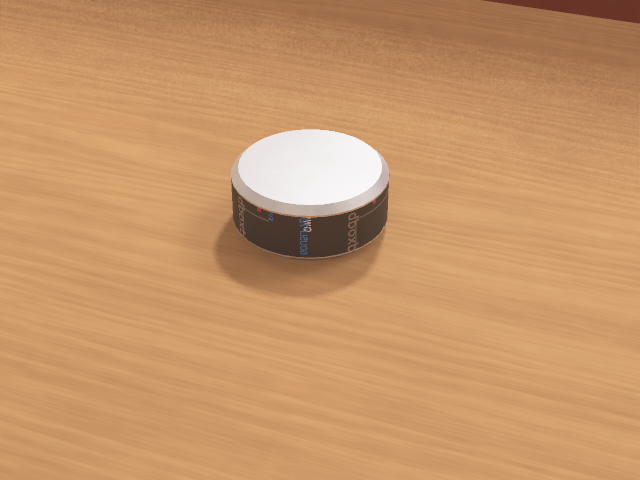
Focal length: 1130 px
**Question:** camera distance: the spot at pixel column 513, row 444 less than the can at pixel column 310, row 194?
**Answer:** yes

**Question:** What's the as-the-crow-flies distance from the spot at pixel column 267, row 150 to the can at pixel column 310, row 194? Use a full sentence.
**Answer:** The distance of the spot at pixel column 267, row 150 from the can at pixel column 310, row 194 is about 5.0 cm.

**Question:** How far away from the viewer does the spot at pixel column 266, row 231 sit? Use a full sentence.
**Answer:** The distance between the camera and the spot at pixel column 266, row 231 comes out to 58.5 cm.

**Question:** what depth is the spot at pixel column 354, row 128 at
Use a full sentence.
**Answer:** From the lens, the spot at pixel column 354, row 128 is about 70.7 cm away.

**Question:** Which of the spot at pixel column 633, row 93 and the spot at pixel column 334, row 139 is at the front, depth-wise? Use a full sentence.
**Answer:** Comparing the spot at pixel column 633, row 93 with the spot at pixel column 334, row 139, the nearer to the camera is the spot at pixel column 334, row 139.

